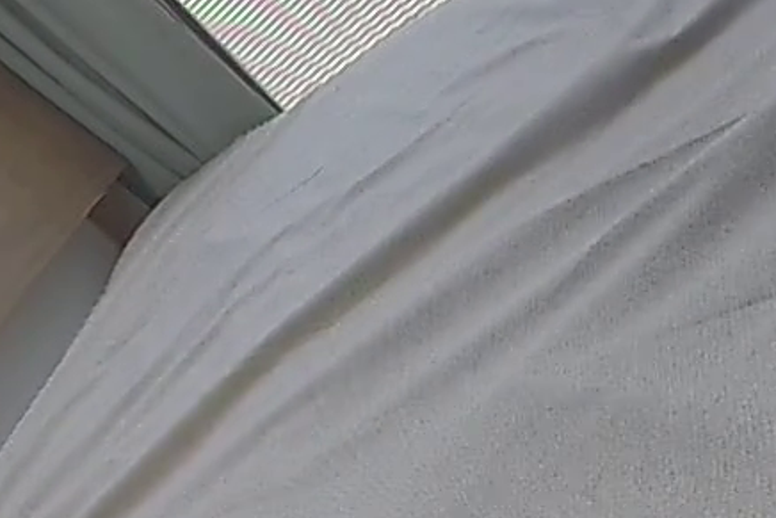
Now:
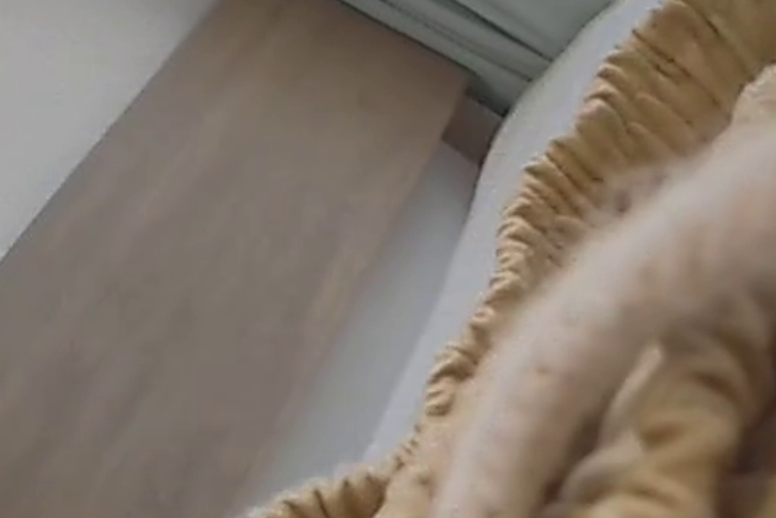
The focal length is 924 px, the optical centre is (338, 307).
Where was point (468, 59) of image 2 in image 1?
[126, 149]
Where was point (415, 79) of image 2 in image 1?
[71, 160]
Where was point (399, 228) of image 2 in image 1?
[27, 304]
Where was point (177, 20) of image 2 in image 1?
out of view
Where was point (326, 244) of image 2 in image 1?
out of view
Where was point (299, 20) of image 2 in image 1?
out of view
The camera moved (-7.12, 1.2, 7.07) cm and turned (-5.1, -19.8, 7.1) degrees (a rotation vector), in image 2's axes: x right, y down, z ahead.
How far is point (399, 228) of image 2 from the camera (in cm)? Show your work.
Same point in image 1: (27, 304)
Lens distortion: too large to triangulate
Depth: about 128.8 cm
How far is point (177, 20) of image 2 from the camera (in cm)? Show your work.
Same point in image 1: out of view, so can't triangulate
Depth: about 138.9 cm
